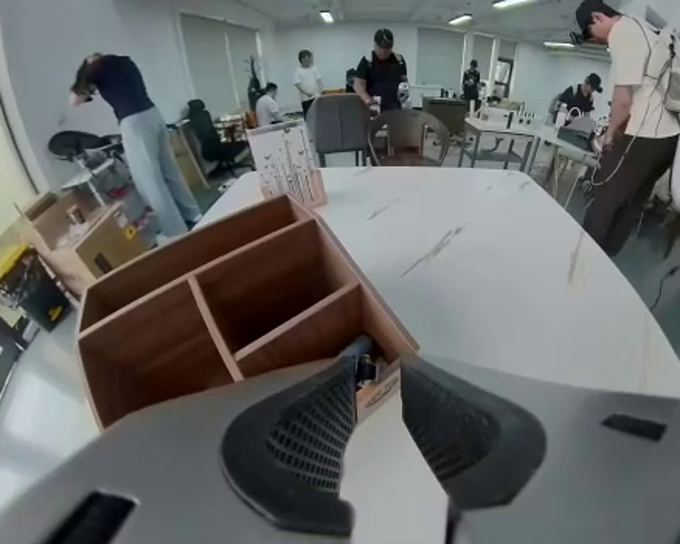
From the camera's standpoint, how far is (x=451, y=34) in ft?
11.088

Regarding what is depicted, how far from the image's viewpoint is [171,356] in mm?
168

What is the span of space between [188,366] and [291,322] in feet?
0.385

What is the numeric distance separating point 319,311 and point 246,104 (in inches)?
218.34

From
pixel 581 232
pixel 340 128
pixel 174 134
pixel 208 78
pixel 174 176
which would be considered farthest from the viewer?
pixel 208 78

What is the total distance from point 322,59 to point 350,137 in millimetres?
4360

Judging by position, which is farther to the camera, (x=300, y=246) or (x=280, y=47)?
(x=280, y=47)

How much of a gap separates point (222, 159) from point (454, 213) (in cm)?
369.1

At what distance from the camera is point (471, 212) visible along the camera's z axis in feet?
1.157

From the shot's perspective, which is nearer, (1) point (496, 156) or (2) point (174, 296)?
(2) point (174, 296)

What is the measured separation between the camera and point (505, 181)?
0.420m

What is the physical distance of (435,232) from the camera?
0.325m

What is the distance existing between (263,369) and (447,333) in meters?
0.170

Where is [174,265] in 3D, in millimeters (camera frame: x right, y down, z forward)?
(-138, -3, 181)

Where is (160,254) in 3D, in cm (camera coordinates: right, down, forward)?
(-14.5, -1.1, 17.1)

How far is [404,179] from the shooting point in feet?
1.475

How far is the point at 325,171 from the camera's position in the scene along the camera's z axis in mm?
505

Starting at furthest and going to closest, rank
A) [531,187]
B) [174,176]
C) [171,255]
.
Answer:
[174,176] → [531,187] → [171,255]

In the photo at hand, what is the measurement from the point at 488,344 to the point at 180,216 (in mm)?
2187

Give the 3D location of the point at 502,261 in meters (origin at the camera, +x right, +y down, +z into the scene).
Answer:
(0.215, -0.009, 0.269)

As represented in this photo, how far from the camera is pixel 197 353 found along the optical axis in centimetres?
18.2

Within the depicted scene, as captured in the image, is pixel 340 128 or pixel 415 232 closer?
pixel 415 232

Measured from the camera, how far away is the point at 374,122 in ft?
4.610
